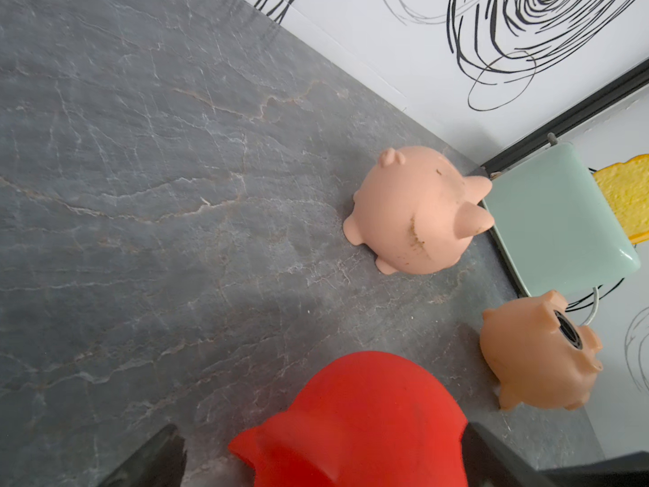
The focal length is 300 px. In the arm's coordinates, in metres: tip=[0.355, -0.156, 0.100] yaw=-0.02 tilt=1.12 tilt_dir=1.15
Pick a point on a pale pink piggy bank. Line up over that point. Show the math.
Pale pink piggy bank: at (418, 218)
Where the gripper would land: (209, 434)
Gap right in the image ≈ 0.120 m
Gap up in the image ≈ 0.145 m
Image right, in the arm's axes = (cos(yaw), sin(yaw)) = (cos(-0.02), sin(-0.02)) = (1.000, -0.020)
Image up, in the arm's axes = (-sin(yaw), cos(yaw)) = (0.020, 1.000)
Move = gap right * image right + gap up * image up = 0.120 * (1.000, -0.020) + 0.145 * (0.020, 1.000) = (0.123, 0.143) m
Target = tip + move = (0.355, -0.156) + (0.123, 0.143) = (0.478, -0.013) m
Length of the move = sqrt(0.123^2 + 0.143^2) = 0.189 m
Lined up before the move (within 0.02 m)? 0.189 >= 0.02, so no
